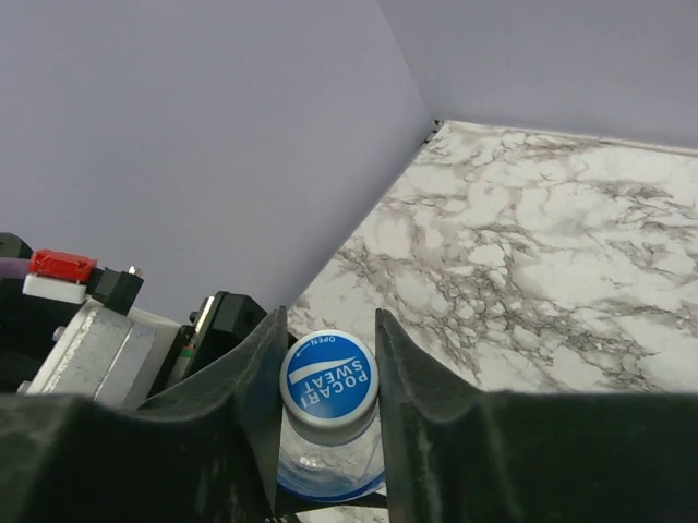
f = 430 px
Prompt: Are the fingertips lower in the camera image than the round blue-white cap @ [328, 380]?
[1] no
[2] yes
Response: [1] no

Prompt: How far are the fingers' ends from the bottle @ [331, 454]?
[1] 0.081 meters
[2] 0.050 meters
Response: [2] 0.050 meters

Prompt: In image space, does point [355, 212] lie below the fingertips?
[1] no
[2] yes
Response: [1] no

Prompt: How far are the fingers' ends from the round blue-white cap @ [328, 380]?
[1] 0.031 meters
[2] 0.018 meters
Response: [1] 0.031 meters

